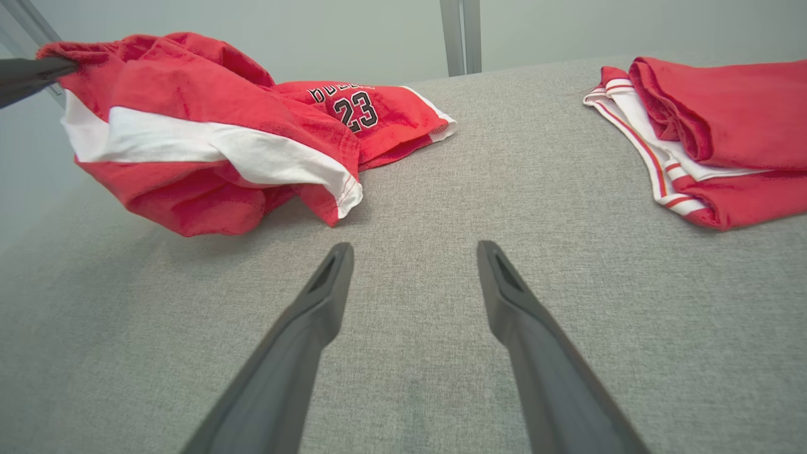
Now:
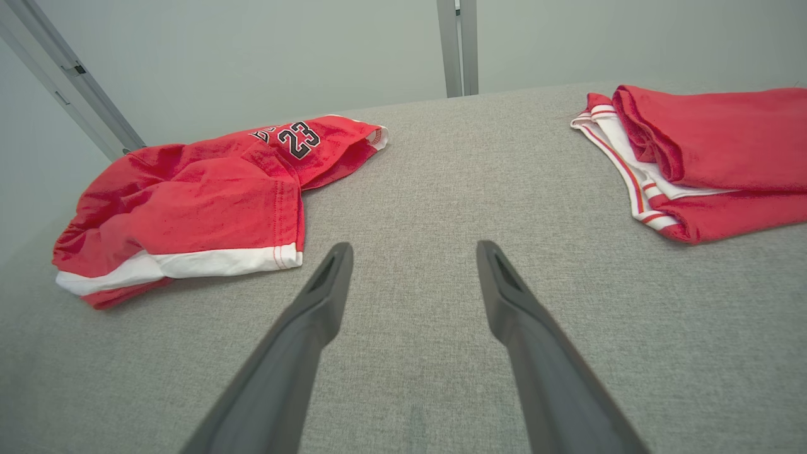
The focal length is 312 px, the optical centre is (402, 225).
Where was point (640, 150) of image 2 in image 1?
[661, 127]
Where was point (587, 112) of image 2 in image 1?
[602, 87]
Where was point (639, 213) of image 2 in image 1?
[662, 197]
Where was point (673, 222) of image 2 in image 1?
[701, 206]
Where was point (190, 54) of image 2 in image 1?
hidden
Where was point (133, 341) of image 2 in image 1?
[121, 341]
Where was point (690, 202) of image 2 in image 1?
[718, 184]
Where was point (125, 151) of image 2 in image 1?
hidden
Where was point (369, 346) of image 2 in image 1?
[367, 346]
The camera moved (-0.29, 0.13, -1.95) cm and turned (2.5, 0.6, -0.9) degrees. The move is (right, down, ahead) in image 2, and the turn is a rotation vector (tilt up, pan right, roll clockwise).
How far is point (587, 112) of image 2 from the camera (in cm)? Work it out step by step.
Same point in image 1: (602, 87)
Lens distortion: small
Without the rotation = (602, 87) rotated by (-2.5, -0.6, 0.9) degrees = (596, 107)
Parallax in x = 596 − 587 = 9 px, too small to triangulate
Depth by eye ≈ 31.8 cm
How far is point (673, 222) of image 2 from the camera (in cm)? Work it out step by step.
Same point in image 1: (701, 206)
Lens distortion: too large to triangulate
Depth by eye ≈ 20.5 cm
